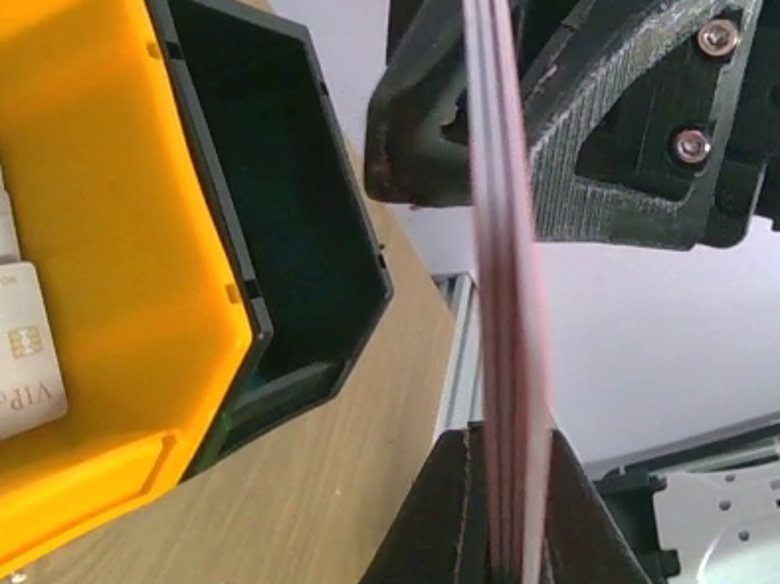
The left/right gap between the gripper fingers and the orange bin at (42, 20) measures 15.6 centimetres left.
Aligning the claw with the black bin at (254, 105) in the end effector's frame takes 12.1 centimetres left and 5.1 centimetres down.
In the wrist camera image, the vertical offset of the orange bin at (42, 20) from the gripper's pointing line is 1.4 centimetres up.
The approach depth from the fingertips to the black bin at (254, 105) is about 29.0 centimetres.
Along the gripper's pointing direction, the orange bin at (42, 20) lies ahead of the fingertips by 19.0 centimetres.
